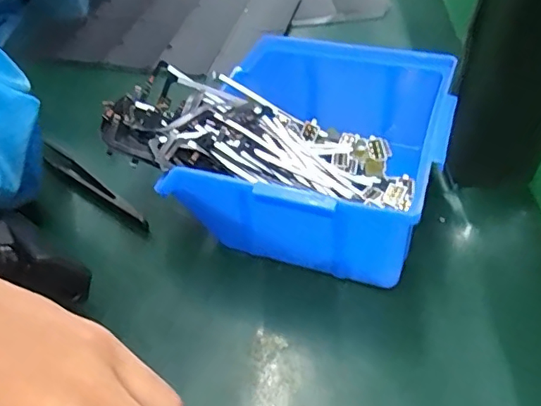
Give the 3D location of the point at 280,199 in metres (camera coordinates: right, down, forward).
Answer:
(0.004, -0.001, 0.241)

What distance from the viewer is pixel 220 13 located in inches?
18.80

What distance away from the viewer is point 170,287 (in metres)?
0.306

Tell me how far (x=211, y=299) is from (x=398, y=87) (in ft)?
0.543

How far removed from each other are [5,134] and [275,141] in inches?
5.91

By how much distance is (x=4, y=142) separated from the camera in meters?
0.277

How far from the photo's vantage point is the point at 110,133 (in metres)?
0.283

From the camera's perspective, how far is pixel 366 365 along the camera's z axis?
268 millimetres

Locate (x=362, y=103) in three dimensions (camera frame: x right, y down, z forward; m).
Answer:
(0.057, -0.062, 0.340)

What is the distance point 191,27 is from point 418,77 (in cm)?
22.7

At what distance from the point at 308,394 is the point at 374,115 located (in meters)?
0.173

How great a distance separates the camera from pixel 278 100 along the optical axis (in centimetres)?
35.6

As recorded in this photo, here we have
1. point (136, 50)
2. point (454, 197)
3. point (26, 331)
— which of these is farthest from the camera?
point (136, 50)

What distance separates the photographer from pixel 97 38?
46.5cm

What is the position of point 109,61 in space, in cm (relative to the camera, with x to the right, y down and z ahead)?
(-13.2, -11.6, 43.6)

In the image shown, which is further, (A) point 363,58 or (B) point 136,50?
(B) point 136,50

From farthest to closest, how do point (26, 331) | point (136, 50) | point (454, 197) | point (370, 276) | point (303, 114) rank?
point (136, 50) → point (303, 114) → point (454, 197) → point (370, 276) → point (26, 331)

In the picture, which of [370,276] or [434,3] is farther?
[434,3]

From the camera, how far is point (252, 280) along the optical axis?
299 millimetres

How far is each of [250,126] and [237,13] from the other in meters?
0.196

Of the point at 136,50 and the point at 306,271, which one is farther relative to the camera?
the point at 136,50

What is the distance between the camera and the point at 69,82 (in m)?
0.436

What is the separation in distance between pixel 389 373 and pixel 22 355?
0.170 metres
